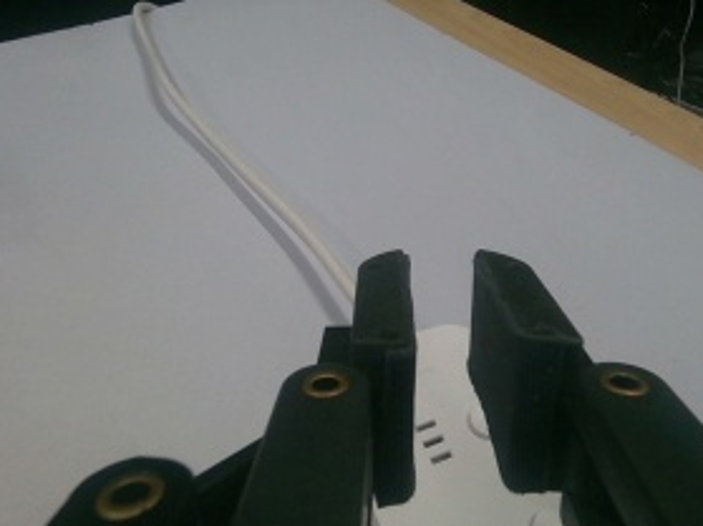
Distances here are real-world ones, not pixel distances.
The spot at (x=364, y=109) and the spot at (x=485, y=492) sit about 29.4 centimetres from each other.
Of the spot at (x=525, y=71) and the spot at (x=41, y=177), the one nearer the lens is the spot at (x=41, y=177).
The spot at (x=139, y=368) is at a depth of 25.2 centimetres.
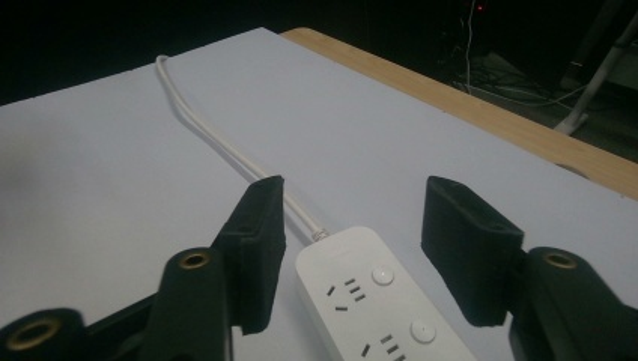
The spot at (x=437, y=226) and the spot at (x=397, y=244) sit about 19.5 centimetres from each other.
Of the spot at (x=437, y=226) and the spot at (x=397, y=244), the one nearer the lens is the spot at (x=437, y=226).
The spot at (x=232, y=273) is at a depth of 6.8 centimetres.
